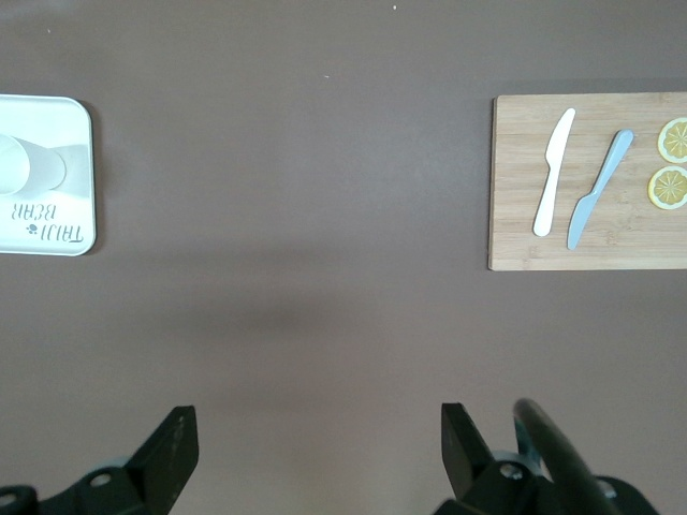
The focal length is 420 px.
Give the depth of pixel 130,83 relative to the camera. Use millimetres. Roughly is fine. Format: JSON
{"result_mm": 570}

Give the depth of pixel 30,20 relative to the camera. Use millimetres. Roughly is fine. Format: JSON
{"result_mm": 560}

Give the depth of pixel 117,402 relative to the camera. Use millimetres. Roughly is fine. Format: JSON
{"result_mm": 636}

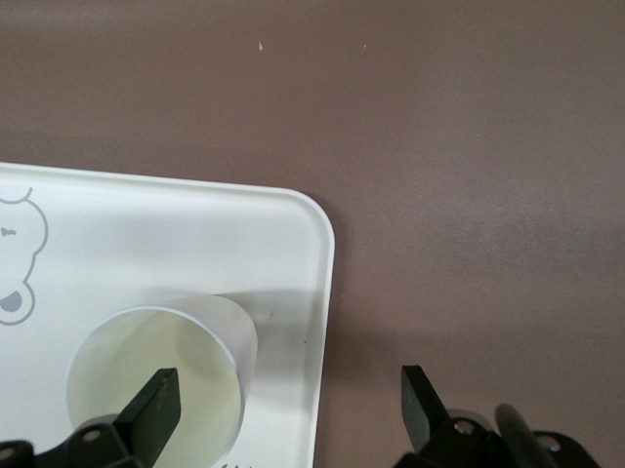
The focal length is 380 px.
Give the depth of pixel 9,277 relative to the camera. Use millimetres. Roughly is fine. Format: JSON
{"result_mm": 244}

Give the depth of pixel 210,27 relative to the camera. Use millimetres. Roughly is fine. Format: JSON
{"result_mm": 236}

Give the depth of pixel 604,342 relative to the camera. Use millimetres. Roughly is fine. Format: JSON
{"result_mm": 230}

